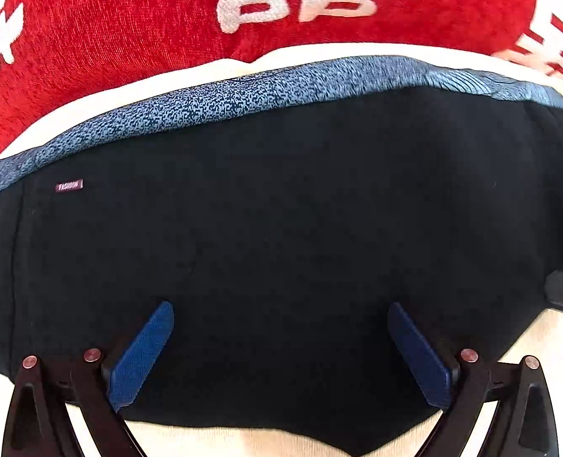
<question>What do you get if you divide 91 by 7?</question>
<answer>Dividing 91 by 7 gives 13.</answer>
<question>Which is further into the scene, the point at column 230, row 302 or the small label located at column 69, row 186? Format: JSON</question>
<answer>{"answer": "small label located at column 69, row 186"}</answer>
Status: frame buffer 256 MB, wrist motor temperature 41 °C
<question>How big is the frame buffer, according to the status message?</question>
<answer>256 MB</answer>
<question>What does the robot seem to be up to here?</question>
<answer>It seems to be handling a piece of clothing, perhaps to fold or straighten it.</answer>
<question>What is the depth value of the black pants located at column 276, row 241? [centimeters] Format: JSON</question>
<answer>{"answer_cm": 12.0}</answer>
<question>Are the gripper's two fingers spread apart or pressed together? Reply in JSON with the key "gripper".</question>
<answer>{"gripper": "spread apart"}</answer>
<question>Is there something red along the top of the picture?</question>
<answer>Yes, a red fabric.</answer>
